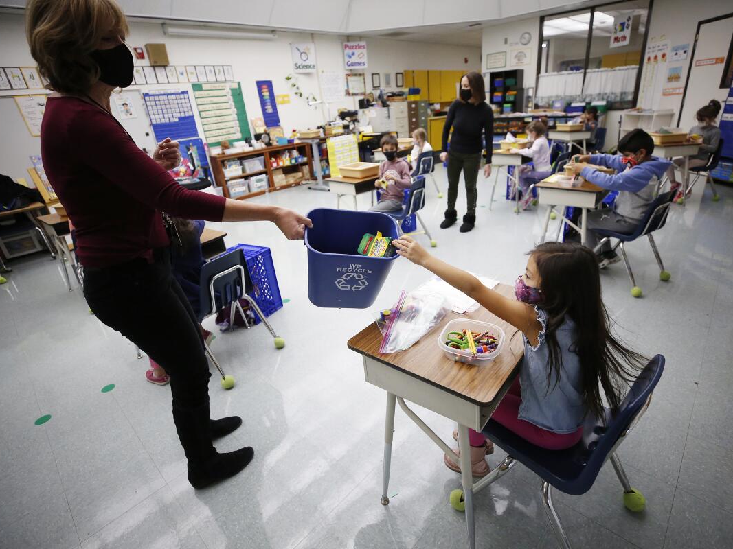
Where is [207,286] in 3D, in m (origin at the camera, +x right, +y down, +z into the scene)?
(-0.91, 0.07, 2.19)

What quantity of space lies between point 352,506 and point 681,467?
140 centimetres

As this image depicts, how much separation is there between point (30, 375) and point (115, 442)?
1229 mm

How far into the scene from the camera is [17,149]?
17.1 feet

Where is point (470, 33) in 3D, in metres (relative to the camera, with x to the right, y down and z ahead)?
(2.61, -6.05, 9.36)

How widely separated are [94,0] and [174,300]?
2.85ft

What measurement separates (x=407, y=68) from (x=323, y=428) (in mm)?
10111

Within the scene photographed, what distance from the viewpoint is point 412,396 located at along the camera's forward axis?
1.21 metres

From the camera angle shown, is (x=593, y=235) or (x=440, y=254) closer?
(x=593, y=235)

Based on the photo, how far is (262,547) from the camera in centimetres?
146

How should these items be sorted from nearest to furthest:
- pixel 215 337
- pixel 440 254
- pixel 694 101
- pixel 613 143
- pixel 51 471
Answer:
pixel 51 471
pixel 215 337
pixel 440 254
pixel 694 101
pixel 613 143

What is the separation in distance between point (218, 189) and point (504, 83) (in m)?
7.00

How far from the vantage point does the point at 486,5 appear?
24.0 feet

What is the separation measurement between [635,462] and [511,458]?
2.34 ft

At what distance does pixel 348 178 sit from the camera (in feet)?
14.3

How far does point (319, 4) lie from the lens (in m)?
6.99

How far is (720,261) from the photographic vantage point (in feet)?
10.6

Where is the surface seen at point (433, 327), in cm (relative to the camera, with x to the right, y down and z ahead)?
(24, 19, 136)

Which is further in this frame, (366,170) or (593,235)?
(366,170)

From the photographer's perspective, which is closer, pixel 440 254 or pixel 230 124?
pixel 440 254

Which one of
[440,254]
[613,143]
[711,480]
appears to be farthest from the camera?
[613,143]

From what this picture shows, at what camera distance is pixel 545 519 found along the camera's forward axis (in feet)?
4.69

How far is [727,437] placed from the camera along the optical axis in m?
1.66
